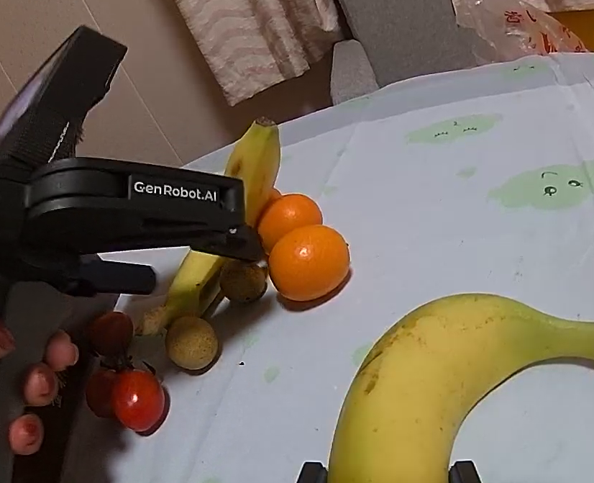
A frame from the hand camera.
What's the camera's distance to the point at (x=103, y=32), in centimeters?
It's 120.8 cm away.
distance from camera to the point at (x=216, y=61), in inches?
Its depth is about 41.7 in.
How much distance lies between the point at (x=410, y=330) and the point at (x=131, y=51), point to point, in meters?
The distance is about 1.413 m.
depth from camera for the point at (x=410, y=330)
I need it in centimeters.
12.5 cm.
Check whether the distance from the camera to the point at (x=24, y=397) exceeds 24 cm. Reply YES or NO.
NO.
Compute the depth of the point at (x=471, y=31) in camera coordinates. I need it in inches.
20.9 in, roughly.
